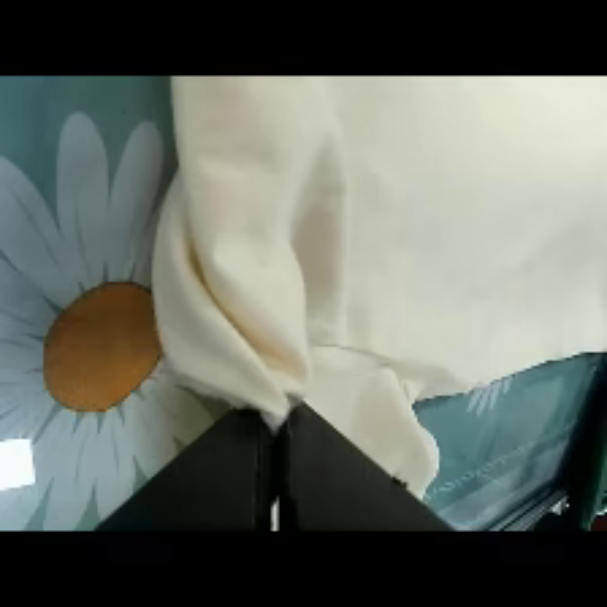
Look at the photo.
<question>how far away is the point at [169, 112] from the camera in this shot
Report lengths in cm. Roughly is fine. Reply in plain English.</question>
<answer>The estimated depth of the point at [169, 112] from the camera is 17 cm.</answer>
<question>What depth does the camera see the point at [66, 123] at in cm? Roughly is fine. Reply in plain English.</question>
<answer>The depth at the point at [66, 123] is 15 cm.</answer>
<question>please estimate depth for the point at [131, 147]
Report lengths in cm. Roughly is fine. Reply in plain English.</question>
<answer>The range from the camera to the point at [131, 147] is 16 cm.</answer>
